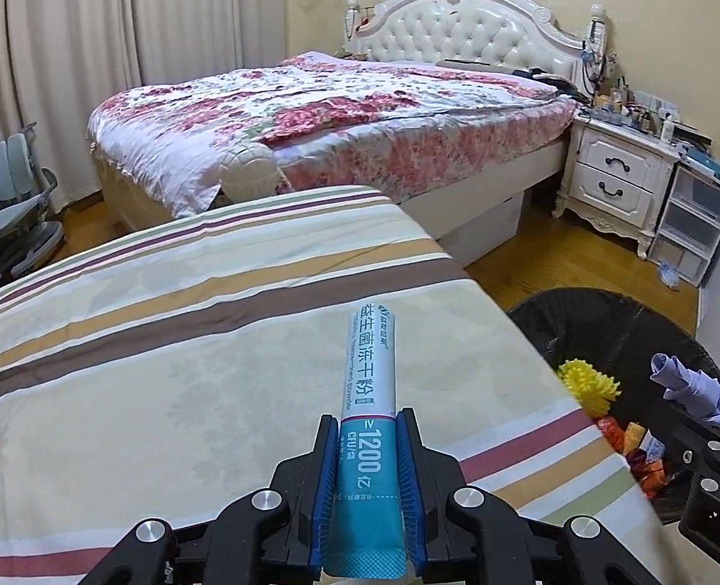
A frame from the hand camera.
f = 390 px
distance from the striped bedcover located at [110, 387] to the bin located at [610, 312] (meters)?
0.466 meters
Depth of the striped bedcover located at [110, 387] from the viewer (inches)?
7.4 inches
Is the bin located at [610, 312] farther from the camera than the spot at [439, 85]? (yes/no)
no
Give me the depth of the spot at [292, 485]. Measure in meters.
0.080 meters
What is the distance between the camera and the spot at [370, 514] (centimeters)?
8.6 centimeters
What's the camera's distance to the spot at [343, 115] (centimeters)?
71.0 centimeters
